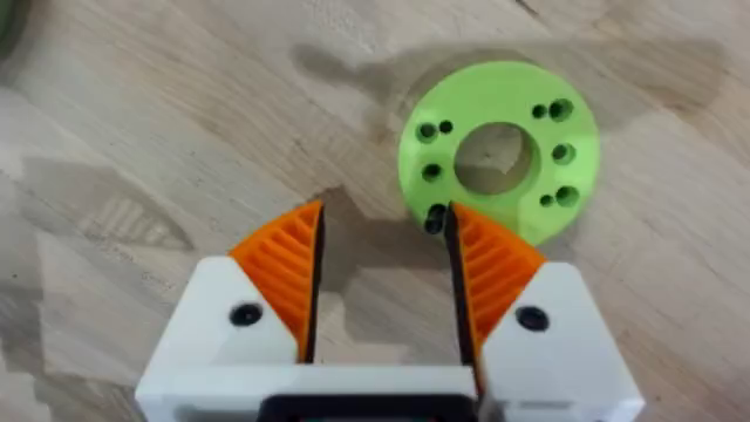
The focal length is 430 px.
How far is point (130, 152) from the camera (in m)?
0.232
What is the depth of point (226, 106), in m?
0.220
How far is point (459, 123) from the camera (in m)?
0.189
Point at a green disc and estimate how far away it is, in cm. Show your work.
Location: (511, 93)
Edges: (405, 129), (598, 167)
Span in pixels = √((598 − 405)² + (167 − 129)²) = 197 px
Actual span ≈ 8.7 cm
Depth = focal length × actual span ÷ span in pixels = 430 × 8.7 ÷ 197 = 19.0 cm
